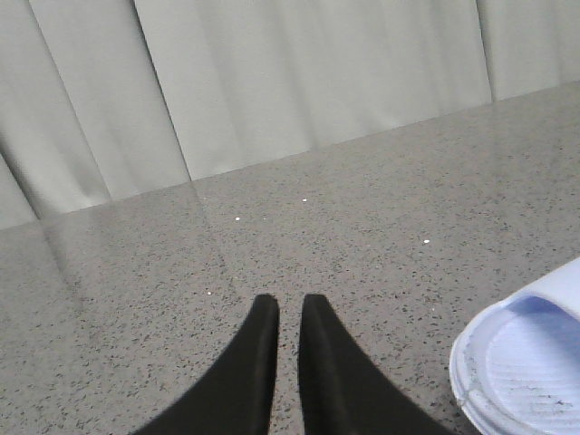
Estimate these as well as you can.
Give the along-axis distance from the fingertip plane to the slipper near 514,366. Approx. 4.6cm.
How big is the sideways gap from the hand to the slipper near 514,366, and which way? Just about 9.0cm right.
